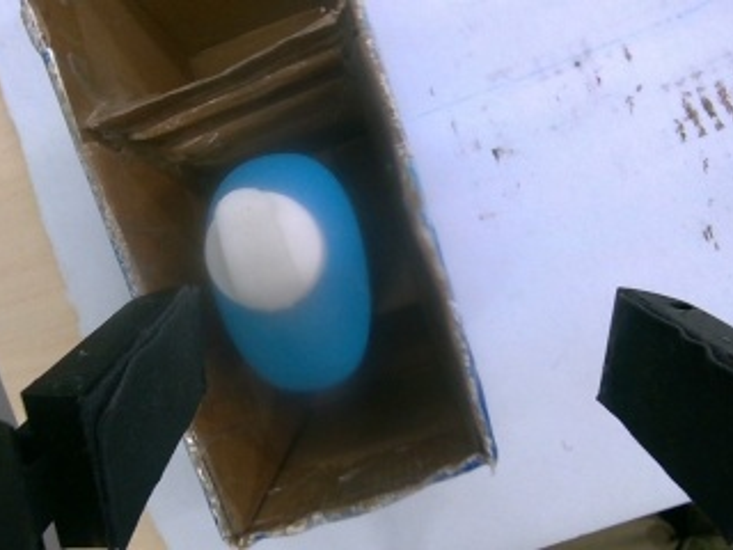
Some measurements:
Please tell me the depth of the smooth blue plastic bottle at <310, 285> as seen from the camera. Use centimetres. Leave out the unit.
14.0

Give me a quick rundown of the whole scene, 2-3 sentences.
An open cardboard box sits on a white surface with some dark marks on it, and a smooth blue item with a white cap is inside the box. Black gripper fingers show at the left and right edges. A bit of light wood-coloured surface is visible at the far left.

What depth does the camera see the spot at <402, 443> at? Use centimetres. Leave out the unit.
20.9

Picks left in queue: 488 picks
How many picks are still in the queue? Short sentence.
There are 488 picks left in the queue.

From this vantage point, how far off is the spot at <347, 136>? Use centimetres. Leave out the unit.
30.3

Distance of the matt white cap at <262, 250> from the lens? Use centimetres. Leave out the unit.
13.1

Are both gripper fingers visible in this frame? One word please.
Yes

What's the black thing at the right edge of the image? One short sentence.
It's one of the gripper's fingers.

